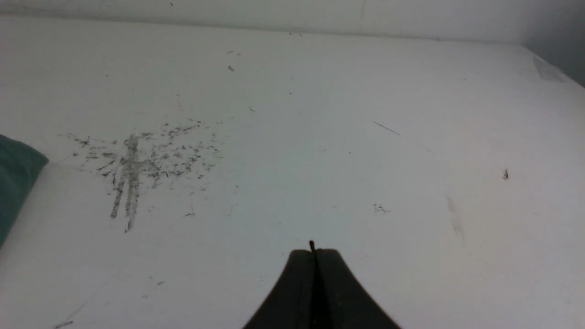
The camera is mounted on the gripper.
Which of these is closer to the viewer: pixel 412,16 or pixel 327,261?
The closer one is pixel 327,261.
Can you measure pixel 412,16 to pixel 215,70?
0.333 m
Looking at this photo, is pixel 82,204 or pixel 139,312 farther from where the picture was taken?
Pixel 82,204, I'd say.
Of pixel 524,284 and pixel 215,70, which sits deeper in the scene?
Pixel 215,70 is further away.
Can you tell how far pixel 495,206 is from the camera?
Its depth is about 0.363 m.
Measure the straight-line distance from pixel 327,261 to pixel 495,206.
My estimate is 0.303 m.
